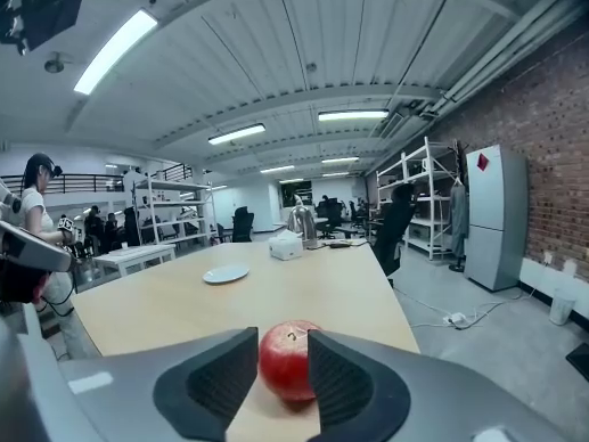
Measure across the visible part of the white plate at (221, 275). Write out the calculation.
Physical size ≈ 14.9 cm
Edges: (204, 279), (248, 268)
Apparent size = √((248 − 204)² + (279 − 268)²) = 45 px
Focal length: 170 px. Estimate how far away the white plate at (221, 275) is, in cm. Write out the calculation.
Depth = focal length × physical size ÷ apparent size = 170 × 14.9 ÷ 45 = 56.3 cm
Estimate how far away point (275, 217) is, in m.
5.348
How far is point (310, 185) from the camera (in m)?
5.084
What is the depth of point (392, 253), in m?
1.364
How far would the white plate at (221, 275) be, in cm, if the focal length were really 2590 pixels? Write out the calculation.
Depth = focal length × physical size ÷ apparent size = 2590 × 14.9 ÷ 45 = 857.6 cm
